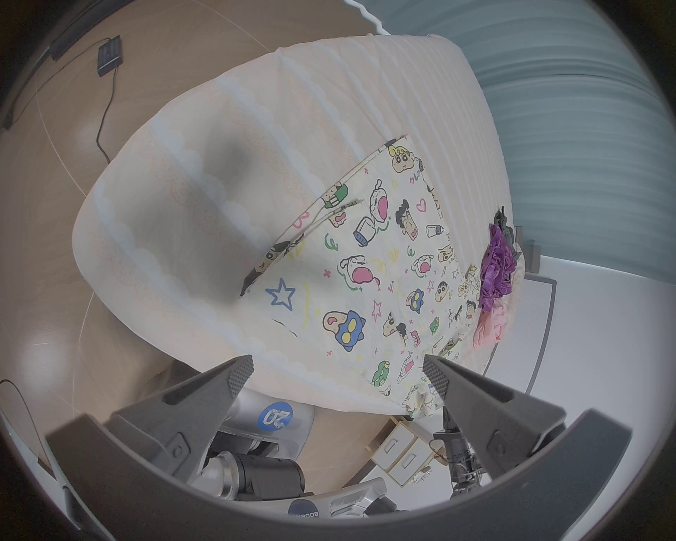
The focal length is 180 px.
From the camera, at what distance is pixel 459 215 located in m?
0.372

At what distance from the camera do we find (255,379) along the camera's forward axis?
0.164 meters

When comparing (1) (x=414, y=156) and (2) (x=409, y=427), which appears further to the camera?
(2) (x=409, y=427)

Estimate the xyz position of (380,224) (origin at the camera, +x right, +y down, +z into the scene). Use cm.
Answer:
(5.6, -5.9, 22.7)

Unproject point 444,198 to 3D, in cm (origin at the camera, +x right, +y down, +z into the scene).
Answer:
(21.6, -14.5, 31.9)

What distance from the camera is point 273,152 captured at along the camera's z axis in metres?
0.142

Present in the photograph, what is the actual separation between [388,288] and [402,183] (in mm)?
153

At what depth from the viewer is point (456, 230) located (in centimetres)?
36.9

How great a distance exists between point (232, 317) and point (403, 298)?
0.770 ft

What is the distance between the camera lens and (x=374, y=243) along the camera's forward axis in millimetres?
211

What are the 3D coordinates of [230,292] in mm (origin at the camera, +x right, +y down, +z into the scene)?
(-89, 18, 139)

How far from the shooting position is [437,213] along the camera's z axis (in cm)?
30.6

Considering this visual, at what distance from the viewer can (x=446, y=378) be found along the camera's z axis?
6.9 centimetres

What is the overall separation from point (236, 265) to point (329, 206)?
0.105m

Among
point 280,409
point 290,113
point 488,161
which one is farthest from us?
point 488,161

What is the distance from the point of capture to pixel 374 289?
0.707ft

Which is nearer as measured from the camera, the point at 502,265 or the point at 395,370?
the point at 395,370

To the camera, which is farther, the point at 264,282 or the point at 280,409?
the point at 280,409

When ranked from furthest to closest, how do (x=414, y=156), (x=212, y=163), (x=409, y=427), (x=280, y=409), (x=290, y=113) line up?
(x=409, y=427) > (x=280, y=409) > (x=414, y=156) > (x=290, y=113) > (x=212, y=163)

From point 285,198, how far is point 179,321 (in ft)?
0.458

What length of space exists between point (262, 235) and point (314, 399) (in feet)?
0.702

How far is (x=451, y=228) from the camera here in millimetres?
351

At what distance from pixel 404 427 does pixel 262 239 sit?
1.665 meters
